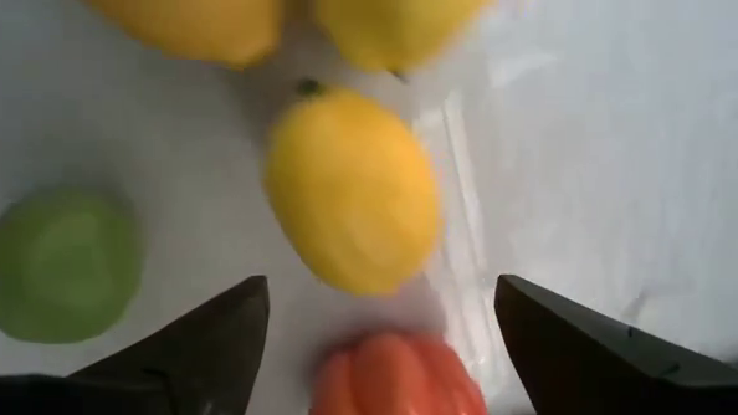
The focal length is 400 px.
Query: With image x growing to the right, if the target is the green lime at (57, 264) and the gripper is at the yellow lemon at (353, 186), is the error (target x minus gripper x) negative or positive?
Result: negative
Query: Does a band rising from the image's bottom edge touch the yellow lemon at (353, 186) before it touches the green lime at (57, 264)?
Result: no
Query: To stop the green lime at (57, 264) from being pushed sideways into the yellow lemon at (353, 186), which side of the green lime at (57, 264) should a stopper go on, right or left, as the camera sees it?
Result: right
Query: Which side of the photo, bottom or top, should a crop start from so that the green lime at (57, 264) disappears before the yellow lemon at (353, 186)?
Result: bottom
